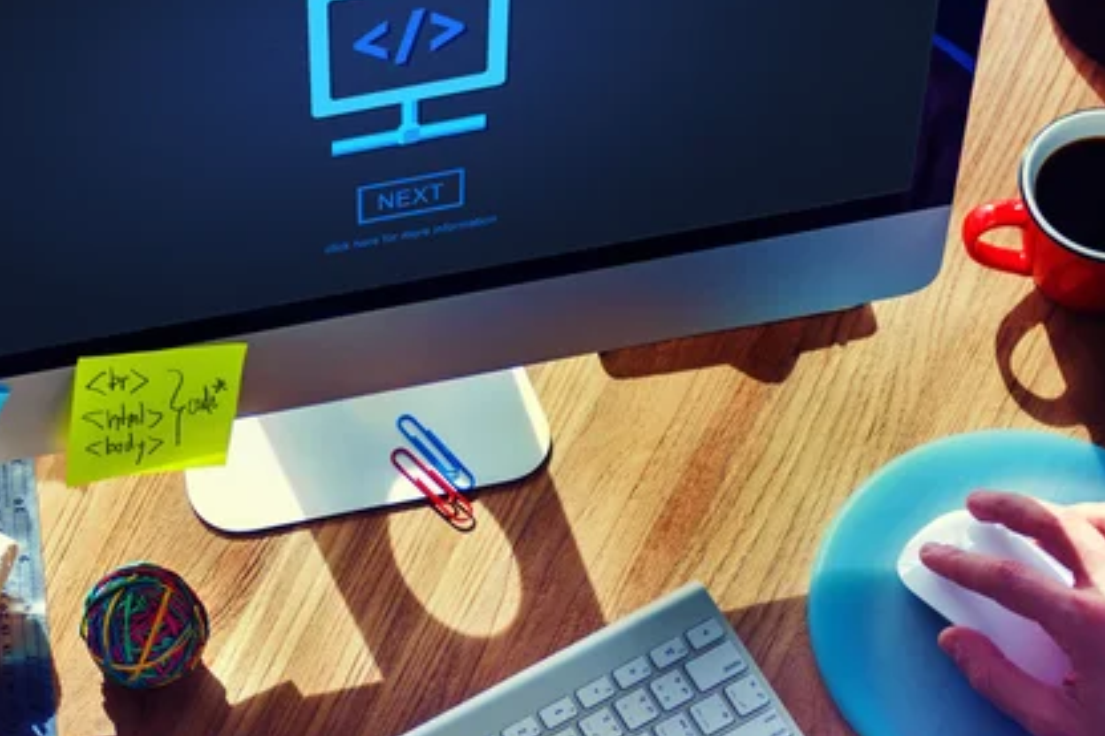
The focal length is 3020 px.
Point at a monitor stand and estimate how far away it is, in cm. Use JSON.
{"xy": [362, 453], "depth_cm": 143.2}
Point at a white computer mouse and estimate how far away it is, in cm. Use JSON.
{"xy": [978, 607], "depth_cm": 139.0}
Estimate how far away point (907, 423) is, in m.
1.448
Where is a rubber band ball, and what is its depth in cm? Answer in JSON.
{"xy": [144, 625], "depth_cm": 134.6}
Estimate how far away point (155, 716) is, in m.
1.380
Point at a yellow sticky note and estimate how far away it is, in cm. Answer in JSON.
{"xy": [152, 410], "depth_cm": 129.7}
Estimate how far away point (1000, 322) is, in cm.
146.9
